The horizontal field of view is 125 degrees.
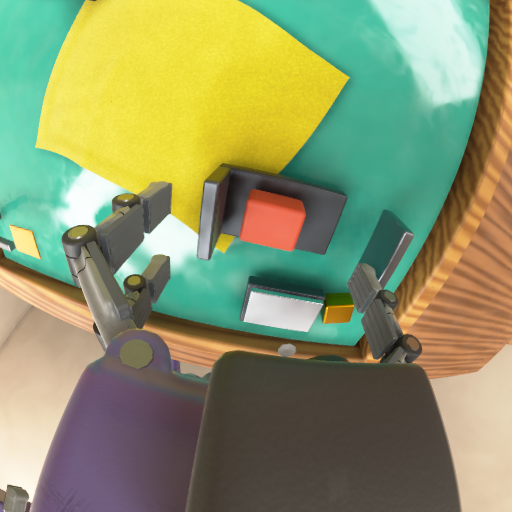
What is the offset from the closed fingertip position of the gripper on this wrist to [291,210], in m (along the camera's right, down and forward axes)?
(0.017, -0.028, -0.006)

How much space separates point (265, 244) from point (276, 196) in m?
0.04

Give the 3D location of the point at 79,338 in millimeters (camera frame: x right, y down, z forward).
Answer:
(-1337, 625, 1348)

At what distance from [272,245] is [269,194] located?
0.04m

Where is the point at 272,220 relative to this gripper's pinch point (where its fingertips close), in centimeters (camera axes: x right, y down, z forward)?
(0.5, -2.2, -0.2)

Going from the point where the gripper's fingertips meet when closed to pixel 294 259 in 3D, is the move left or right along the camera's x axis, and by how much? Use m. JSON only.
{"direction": "right", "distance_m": 0.030}

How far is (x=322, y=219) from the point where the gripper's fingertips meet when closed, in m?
0.06

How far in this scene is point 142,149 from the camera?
163mm

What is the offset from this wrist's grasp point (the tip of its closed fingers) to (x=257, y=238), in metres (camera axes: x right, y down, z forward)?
(-0.005, -0.011, 0.006)

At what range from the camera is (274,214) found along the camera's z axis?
0.491 ft

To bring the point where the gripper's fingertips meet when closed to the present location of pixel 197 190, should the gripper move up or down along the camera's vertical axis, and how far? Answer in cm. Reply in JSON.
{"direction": "up", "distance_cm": 5.2}

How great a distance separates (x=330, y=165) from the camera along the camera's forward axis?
0.17m

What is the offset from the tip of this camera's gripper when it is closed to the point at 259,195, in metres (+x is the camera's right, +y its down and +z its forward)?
(-0.003, -0.040, 0.001)

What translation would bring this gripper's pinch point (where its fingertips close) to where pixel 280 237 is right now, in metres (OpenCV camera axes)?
(0.011, -0.012, 0.005)

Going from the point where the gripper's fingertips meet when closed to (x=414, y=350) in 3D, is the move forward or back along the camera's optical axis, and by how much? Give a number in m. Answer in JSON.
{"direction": "back", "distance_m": 0.063}

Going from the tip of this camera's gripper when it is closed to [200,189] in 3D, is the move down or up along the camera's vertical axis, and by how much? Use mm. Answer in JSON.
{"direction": "up", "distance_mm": 53}

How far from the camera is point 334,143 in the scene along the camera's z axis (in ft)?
0.52

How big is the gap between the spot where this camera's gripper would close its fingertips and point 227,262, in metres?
0.08

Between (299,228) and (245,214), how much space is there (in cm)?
3.7

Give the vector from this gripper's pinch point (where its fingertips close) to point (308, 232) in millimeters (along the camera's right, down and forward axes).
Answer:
(36, -18, 30)
